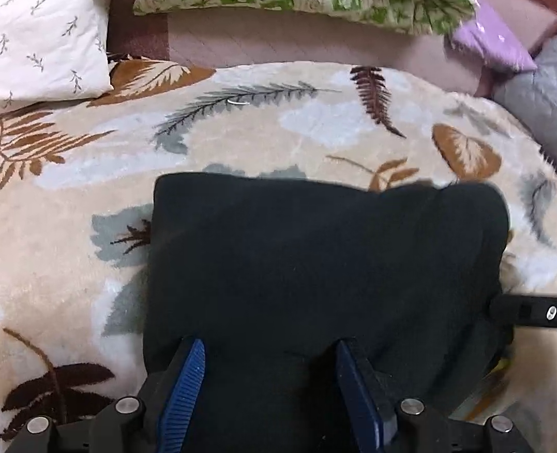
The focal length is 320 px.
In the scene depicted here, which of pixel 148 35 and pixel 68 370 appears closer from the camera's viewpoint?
pixel 68 370

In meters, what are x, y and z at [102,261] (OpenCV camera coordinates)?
(-0.100, 0.018, 0.161)

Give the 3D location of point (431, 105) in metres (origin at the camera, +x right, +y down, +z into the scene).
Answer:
(0.249, -0.204, 0.454)

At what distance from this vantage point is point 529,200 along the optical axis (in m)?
0.316

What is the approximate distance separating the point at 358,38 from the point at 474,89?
331 millimetres

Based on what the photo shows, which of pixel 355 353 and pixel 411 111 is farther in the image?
pixel 411 111

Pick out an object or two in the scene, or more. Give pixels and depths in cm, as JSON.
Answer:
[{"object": "black pants", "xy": [310, 296], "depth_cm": 12.0}, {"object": "leaf-patterned bed blanket", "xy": [26, 245], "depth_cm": 15.6}]

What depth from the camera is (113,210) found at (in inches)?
7.47

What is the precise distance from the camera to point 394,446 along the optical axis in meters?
0.059

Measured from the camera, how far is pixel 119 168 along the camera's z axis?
22.0cm

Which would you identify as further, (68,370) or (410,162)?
(410,162)

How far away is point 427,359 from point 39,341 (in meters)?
0.184

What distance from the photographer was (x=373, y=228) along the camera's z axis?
0.463 ft

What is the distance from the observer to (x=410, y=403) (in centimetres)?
7.0

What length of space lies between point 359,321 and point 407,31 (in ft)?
1.616

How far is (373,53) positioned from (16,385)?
1.946ft

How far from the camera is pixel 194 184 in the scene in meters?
0.160

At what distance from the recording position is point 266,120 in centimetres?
30.0
